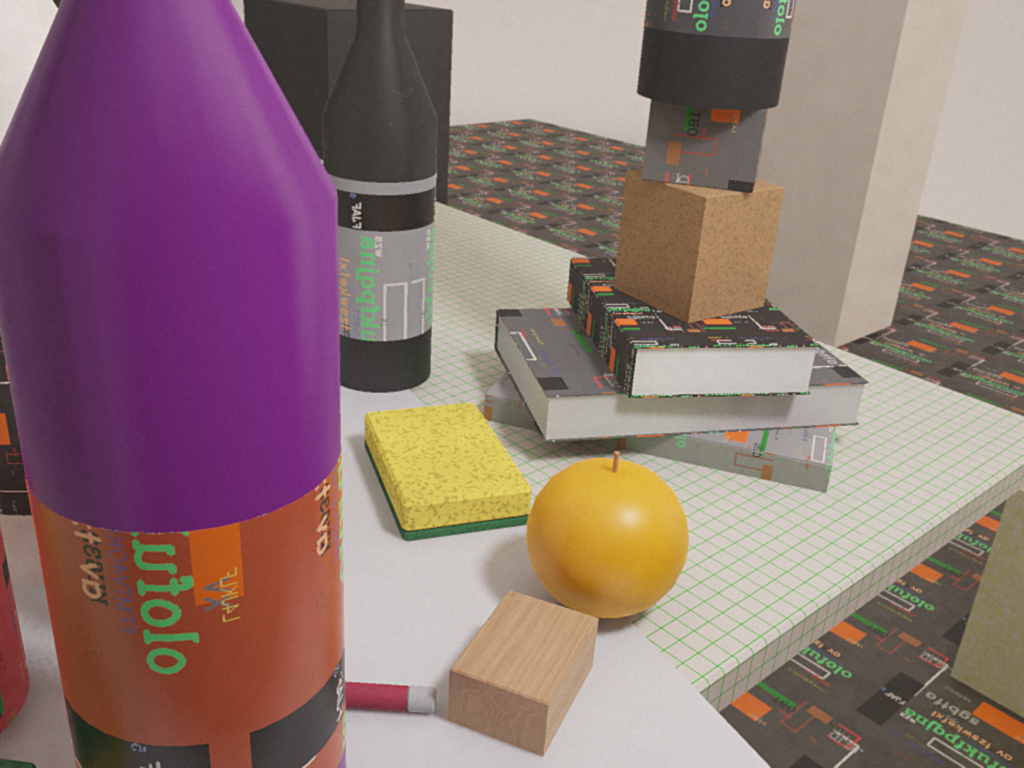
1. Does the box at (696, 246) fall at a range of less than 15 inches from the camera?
no
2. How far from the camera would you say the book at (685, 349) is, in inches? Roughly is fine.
From where the picture was taken, the book at (685, 349) is about 23 inches away.
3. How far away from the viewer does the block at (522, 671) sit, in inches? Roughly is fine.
Along the camera's viewing axis, the block at (522, 671) is 15 inches out.
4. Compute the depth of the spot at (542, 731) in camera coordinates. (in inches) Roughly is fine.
From the viewpoint of this photo, the spot at (542, 731) is 15 inches away.
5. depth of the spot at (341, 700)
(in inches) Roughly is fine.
The camera sees the spot at (341, 700) at a depth of 13 inches.
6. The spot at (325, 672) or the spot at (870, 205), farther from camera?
Given the spot at (325, 672) and the spot at (870, 205), the farther one from the lens is the spot at (870, 205).
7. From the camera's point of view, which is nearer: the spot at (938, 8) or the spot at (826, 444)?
Of the two, the spot at (938, 8) and the spot at (826, 444), the one nearest the camera is the spot at (826, 444).
